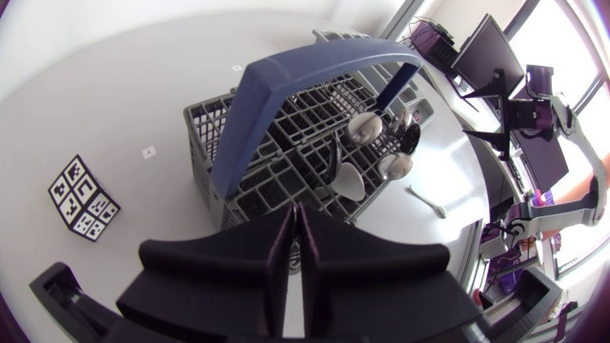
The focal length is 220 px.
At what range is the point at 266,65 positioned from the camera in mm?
74

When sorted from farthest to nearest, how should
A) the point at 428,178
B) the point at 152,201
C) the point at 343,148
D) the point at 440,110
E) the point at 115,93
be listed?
the point at 440,110 > the point at 428,178 > the point at 115,93 > the point at 152,201 > the point at 343,148

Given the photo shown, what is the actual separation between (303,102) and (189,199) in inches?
6.75

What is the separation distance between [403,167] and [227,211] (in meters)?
0.160

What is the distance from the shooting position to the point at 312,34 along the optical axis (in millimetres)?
597

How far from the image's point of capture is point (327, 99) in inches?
8.70

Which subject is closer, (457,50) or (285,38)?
(285,38)

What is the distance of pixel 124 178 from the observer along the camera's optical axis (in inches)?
8.15

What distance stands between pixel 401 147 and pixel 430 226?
253mm

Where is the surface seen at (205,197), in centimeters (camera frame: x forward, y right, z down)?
(22.5, -10.2, 4.7)

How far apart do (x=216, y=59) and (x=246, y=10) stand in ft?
1.056

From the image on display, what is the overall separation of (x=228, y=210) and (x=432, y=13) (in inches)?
92.56

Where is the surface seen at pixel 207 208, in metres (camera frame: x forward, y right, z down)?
(0.234, -0.104, 0.062)

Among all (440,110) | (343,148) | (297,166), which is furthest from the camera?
(440,110)

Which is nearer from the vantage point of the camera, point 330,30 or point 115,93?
point 115,93

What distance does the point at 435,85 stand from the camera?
35.96 inches

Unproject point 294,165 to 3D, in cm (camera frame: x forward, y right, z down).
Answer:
(16.8, -0.1, 0.8)

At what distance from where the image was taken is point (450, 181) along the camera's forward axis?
0.462 meters

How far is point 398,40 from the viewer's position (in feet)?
4.074

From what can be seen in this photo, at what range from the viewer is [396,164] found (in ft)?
0.622

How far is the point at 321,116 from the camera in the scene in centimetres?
21.0

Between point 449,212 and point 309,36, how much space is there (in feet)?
2.008
